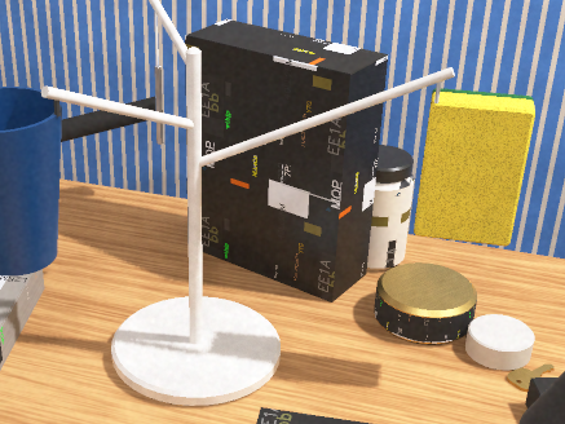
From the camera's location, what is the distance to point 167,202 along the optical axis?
3.346ft

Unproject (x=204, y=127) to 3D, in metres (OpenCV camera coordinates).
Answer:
(-0.071, -0.077, 0.863)

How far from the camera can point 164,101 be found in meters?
1.202

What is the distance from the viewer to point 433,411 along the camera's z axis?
0.729 m

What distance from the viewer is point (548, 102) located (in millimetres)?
1078

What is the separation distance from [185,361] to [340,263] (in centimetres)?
17.8

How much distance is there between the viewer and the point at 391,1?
1.073 m

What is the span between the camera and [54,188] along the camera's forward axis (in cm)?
60.1

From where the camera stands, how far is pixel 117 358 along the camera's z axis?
74.7cm

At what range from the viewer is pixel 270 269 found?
0.884 meters

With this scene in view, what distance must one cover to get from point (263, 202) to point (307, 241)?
0.054 meters

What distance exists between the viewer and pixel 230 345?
0.769 metres

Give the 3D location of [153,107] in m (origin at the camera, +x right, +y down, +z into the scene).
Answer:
(-0.130, -0.105, 0.945)

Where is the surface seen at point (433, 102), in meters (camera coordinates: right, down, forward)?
(0.101, -0.073, 0.647)
